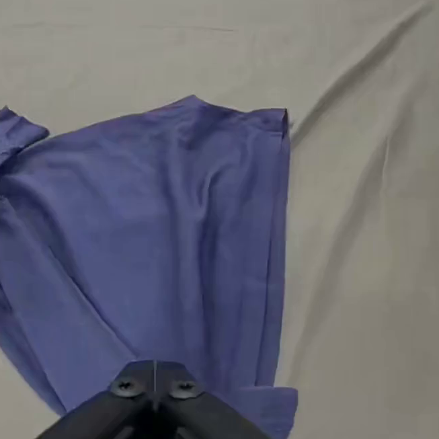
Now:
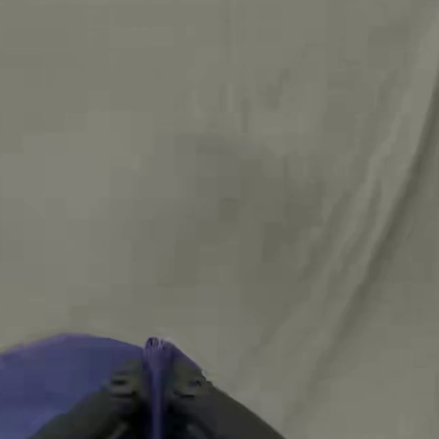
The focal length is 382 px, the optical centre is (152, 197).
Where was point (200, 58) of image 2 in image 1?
[242, 25]
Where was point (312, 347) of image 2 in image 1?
[299, 124]
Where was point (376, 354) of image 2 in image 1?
[336, 132]
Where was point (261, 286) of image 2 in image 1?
[271, 101]
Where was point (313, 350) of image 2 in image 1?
[300, 125]
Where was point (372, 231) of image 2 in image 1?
[332, 89]
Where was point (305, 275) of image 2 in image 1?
[294, 100]
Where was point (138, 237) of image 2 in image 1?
[210, 84]
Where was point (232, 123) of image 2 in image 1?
[257, 49]
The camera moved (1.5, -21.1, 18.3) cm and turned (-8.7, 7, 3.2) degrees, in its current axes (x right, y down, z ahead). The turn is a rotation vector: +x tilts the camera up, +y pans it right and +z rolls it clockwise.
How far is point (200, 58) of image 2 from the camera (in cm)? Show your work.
Match in image 1: (242, 25)
Lens distortion: too large to triangulate
Estimated depth: about 27.8 cm
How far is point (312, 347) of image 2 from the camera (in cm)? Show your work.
Match in image 1: (299, 124)
Lens distortion: too large to triangulate
Estimated depth: about 17.6 cm
